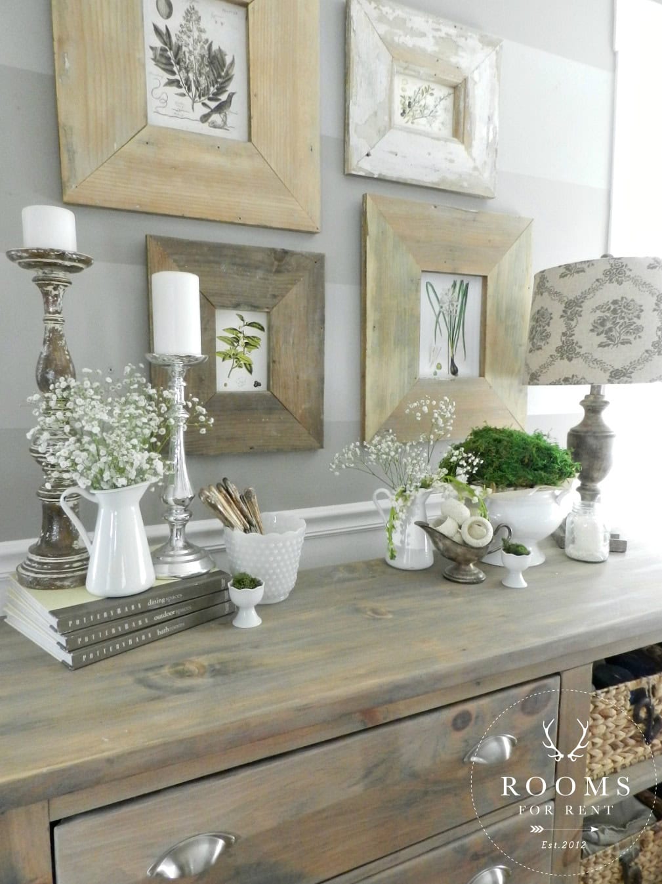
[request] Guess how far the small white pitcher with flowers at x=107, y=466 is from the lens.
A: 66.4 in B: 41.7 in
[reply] B: 41.7 in
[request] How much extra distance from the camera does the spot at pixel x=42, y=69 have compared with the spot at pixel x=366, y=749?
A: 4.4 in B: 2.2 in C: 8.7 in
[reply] C: 8.7 in
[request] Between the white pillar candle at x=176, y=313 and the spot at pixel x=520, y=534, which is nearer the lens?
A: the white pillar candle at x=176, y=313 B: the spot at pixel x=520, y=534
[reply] A: the white pillar candle at x=176, y=313
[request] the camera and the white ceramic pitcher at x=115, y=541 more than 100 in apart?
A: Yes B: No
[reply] B: No
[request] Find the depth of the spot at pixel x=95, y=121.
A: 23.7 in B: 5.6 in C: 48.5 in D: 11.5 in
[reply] C: 48.5 in
